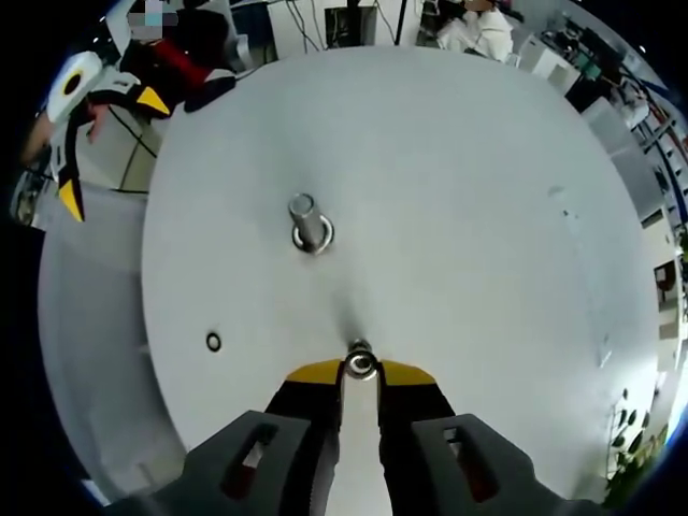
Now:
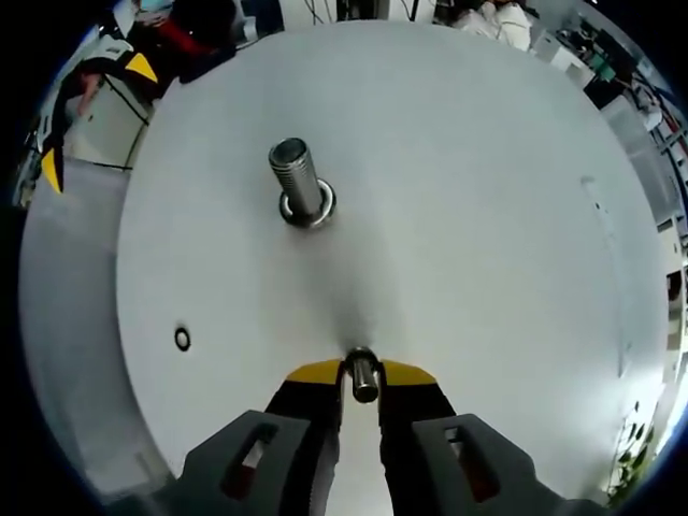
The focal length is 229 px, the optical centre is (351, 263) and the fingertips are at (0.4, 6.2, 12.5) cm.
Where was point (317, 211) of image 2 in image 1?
[321, 241]
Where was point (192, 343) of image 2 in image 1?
[223, 345]
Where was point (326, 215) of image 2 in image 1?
[327, 243]
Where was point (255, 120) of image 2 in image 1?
[260, 156]
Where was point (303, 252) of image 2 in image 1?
[311, 271]
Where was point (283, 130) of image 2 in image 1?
[286, 167]
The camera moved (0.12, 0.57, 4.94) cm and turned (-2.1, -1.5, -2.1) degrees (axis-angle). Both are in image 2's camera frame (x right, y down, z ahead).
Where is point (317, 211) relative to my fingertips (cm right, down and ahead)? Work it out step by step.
In image 1: (321, 241)
Lens distortion: small
With the camera's turn undone = (321, 241) rotated by (2.1, 1.5, 2.1) degrees = (328, 232)
Disparity in y = 232 - 211 = 21 px
Pixels from centre = 232 - 263 = -31 px
Depth = (focal length * move down - pixels from centre * move ahead) / disparity = (229 * 0.57 - (-31) * 4.94) / 21 = (130.53 - (-153.14)) / 21 = 283.67 / 21 = 13.5 cm
Right of the camera ≈ -2.1 cm
Down from the camera ≈ -3.2 cm
Offset = (right, down, depth) - fingertips = (-2.1, -3.2, 13.5) - (0.4, 6.2, 12.5) = (-2.5, -9.4, 1.0) cm
Is that point where the fingertips would close? no
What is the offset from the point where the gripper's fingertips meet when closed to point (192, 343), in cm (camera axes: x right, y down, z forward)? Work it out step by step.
In image 1: (223, 345)
Lens distortion: too large to triangulate
Estimated depth ≈ 13.4 cm
Right of the camera ≈ -12.0 cm
Down from the camera ≈ 6.1 cm
Offset = (right, down, depth) - fingertips = (-12.0, 6.1, 13.4) - (0.4, 6.2, 12.5) = (-12.4, -0.1, 0.9) cm
Is that point where the fingertips would close? no
